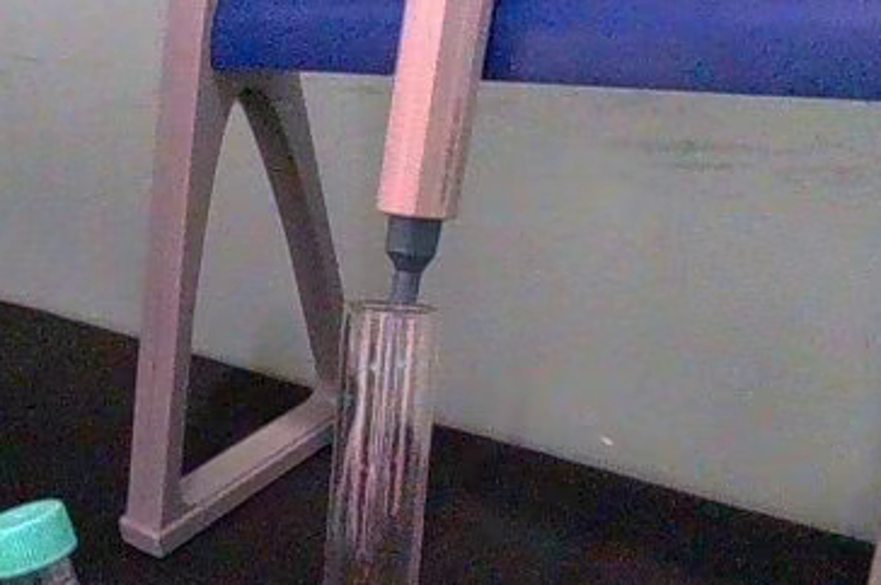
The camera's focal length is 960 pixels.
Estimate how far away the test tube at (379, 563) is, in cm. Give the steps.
True size: about 1.7 cm
Opposite edges: (324, 559), (416, 566)
Size in pixels = sqrt((416 - 324)^2 + (566 - 559)^2) = 92 px
Depth = focal length * true size / size in pixels = 960 * 1.7 / 92 = 17.7 cm
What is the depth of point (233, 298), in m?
0.60
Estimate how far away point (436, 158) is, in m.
0.30
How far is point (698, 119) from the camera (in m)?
0.40
